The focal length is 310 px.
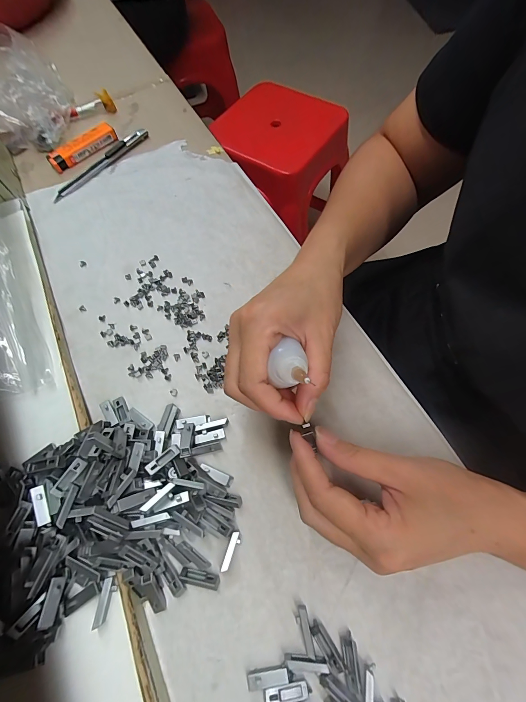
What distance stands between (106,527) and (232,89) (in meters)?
1.337

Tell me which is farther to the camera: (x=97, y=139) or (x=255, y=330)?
(x=97, y=139)

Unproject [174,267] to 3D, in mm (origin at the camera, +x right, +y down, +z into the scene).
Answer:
(-83, -77, 297)

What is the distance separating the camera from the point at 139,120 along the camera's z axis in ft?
1.294

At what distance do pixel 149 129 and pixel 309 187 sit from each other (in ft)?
1.548

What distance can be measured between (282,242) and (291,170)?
502 mm

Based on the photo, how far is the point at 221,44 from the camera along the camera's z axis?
3.112ft

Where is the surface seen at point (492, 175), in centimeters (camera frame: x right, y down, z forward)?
(13.7, -10.5, 19.1)

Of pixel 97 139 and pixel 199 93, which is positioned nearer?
pixel 97 139

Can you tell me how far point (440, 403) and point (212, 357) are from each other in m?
0.206

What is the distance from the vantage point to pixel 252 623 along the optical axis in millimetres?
185

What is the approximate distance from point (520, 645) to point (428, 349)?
21.0 cm

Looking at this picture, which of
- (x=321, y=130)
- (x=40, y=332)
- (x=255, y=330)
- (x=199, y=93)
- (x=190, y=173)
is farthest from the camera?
(x=199, y=93)

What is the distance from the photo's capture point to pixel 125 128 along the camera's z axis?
39.1 cm

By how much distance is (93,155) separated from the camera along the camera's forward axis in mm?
370

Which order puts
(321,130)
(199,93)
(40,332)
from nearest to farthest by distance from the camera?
(40,332), (321,130), (199,93)

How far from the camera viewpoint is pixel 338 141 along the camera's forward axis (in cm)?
78.8

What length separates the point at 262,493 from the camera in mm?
216

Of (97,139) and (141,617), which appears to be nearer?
(141,617)

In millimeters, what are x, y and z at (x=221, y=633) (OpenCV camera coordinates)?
(-25, 170, 184)

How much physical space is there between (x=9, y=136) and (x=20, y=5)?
234 mm

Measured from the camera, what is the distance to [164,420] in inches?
9.19

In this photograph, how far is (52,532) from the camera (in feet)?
0.599
